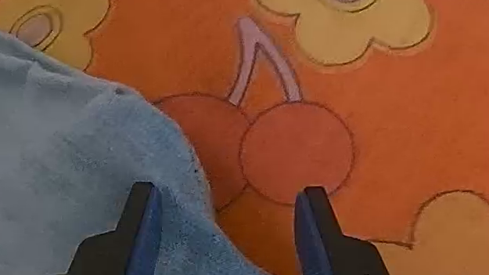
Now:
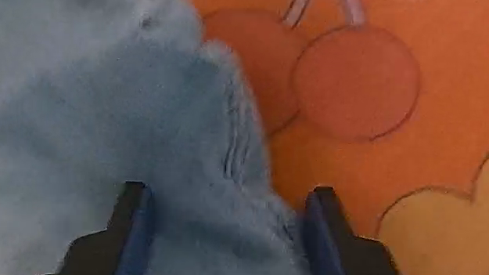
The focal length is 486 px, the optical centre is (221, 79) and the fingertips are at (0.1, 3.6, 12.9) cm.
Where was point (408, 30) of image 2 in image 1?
[342, 100]
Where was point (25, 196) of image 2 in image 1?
[4, 270]
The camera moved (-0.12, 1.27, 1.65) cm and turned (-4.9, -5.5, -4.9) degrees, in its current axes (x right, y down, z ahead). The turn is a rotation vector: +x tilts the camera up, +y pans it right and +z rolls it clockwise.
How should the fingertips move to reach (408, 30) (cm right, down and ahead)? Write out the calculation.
Match in image 1: (342, 100)
Lens distortion: too large to triangulate
Estimated depth ~ 14.2 cm
Right of the camera ~ 5.8 cm
Down from the camera ~ -1.5 cm
Offset = (right, down, depth) - fingertips = (5.8, -1.5, 14.2) - (0.1, 3.6, 12.9) = (5.7, -5.1, 1.3) cm
Between the fingers? no
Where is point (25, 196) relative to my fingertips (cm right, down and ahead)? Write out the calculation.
Match in image 1: (4, 270)
Lens distortion: too large to triangulate
Estimated depth ~ 13.7 cm
Right of the camera ~ -6.0 cm
Down from the camera ~ 3.6 cm
Offset = (right, down, depth) - fingertips = (-6.0, 3.6, 13.7) - (0.1, 3.6, 12.9) = (-6.1, 0.0, 0.8) cm
Between the fingers? no
